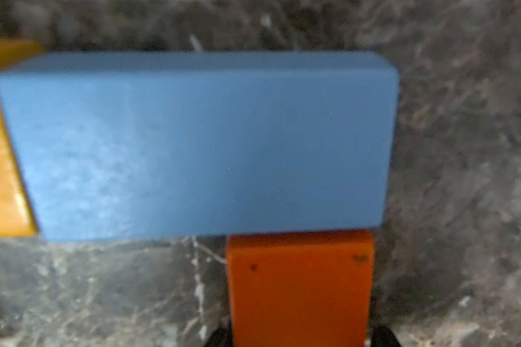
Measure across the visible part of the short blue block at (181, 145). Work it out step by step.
Actual size: about 6.0 cm
Edge pixels: (13, 147), (391, 143)
Size in the image = sqrt((391 - 13)^2 + (147 - 143)^2) = 378 px
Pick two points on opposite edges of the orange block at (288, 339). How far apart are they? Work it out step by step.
Actual size: about 3.0 cm
Edge pixels: (234, 339), (364, 339)
Size in the image = 364 - 234 = 130 px
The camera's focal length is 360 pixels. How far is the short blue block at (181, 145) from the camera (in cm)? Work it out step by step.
Depth = focal length * actual size / size in the image = 360 * 6.0 / 378 = 5.7 cm
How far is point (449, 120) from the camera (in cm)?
7.7
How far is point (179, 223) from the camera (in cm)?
6.4
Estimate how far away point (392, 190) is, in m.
0.082
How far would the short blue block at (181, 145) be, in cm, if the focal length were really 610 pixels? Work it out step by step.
Depth = focal length * actual size / size in the image = 610 * 6.0 / 378 = 9.7 cm
